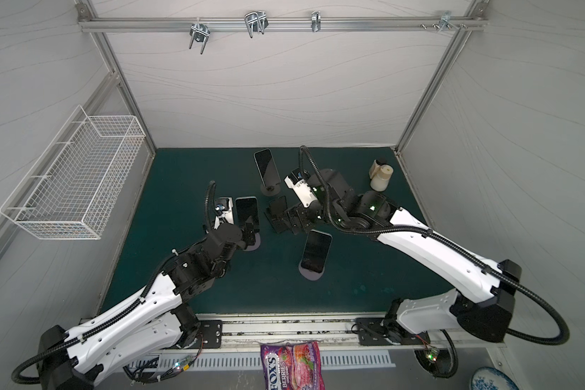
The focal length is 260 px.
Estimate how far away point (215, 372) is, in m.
0.699
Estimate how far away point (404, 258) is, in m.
0.483
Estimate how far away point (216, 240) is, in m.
0.531
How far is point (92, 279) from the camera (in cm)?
82.8
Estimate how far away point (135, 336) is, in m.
0.549
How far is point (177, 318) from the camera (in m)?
0.644
